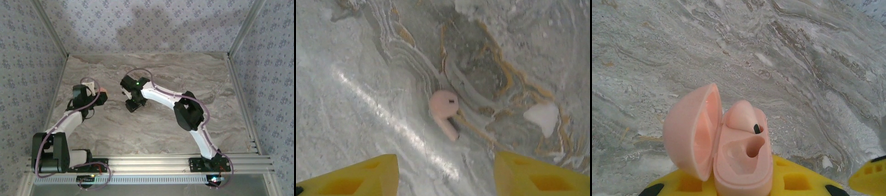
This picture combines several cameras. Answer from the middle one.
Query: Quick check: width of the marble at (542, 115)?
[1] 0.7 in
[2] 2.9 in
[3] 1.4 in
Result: [1]
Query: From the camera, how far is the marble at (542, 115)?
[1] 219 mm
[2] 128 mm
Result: [2]
